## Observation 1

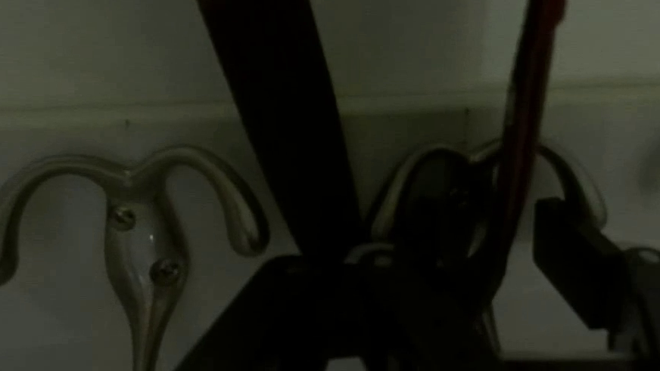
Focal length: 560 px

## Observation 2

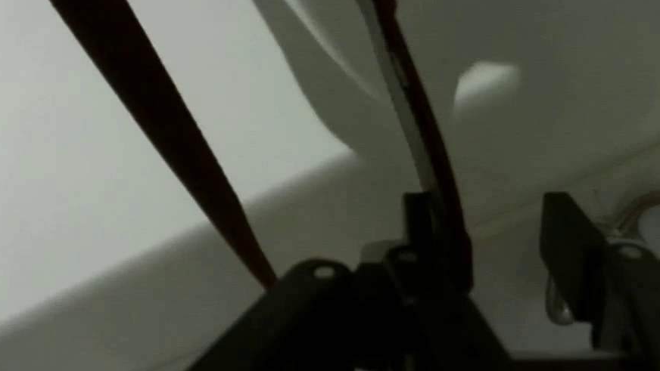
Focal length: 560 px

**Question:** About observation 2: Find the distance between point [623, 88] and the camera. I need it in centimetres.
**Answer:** Approx. 20.4 cm.

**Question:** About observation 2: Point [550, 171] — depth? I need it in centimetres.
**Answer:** Approx. 21.5 cm.

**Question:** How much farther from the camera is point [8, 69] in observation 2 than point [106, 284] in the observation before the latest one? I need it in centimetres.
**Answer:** 10.7 cm.

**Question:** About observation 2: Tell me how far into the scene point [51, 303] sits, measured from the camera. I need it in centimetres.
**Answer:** Approx. 28.4 cm.

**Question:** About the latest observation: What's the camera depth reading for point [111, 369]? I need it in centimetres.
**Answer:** Approx. 27.9 cm.

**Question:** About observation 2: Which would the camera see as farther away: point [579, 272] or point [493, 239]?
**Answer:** Point [493, 239].

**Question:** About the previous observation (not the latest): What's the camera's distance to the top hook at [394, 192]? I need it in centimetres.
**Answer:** Approx. 15.4 cm.

